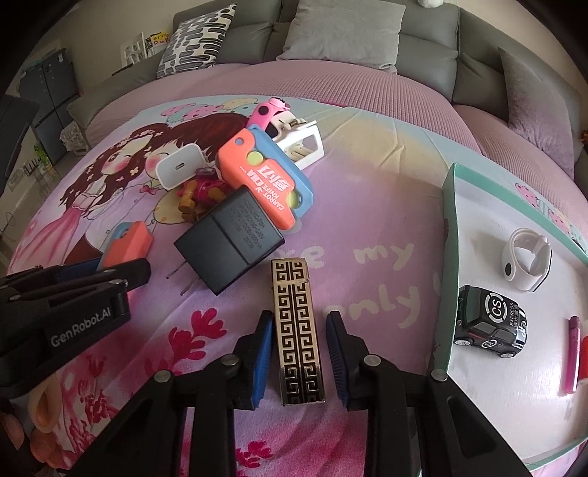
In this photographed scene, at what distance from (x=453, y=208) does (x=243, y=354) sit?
15.5 centimetres

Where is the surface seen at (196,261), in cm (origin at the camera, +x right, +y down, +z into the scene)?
(-5.3, 0.1, 10.9)

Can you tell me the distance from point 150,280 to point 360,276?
142 mm

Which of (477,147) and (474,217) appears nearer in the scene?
(474,217)

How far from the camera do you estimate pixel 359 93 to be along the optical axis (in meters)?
0.33

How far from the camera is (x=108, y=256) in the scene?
0.12m

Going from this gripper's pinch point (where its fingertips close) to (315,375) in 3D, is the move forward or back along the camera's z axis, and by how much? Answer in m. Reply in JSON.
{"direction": "back", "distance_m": 0.033}

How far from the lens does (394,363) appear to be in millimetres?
106

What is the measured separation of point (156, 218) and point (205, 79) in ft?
2.29

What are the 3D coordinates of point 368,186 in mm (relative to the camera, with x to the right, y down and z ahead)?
(59, -61, 176)

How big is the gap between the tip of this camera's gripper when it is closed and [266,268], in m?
0.04

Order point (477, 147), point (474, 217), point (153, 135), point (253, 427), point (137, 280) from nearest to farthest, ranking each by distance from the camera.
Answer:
point (253, 427) < point (137, 280) < point (474, 217) < point (153, 135) < point (477, 147)

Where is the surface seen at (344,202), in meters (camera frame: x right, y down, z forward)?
(0.035, -0.043, 0.167)

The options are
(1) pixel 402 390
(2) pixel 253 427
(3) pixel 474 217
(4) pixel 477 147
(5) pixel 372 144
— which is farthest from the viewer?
(4) pixel 477 147

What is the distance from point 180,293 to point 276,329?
6.9cm

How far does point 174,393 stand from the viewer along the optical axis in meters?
0.06

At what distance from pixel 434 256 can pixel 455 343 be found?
0.06 meters

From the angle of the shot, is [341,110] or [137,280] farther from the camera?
[341,110]

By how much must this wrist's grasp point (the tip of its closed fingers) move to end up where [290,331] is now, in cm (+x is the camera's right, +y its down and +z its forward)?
(-0.5, -0.1, -2.2)

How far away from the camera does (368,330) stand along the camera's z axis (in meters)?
0.12

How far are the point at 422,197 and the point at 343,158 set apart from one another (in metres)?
0.08

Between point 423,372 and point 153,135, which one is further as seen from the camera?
point 153,135

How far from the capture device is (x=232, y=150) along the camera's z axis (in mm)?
122

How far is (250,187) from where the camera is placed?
13.1 cm

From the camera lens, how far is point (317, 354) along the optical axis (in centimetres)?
10.2

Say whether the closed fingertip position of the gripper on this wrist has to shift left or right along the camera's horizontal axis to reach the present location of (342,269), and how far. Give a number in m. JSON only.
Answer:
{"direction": "right", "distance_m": 0.026}

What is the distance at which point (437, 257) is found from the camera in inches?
5.48
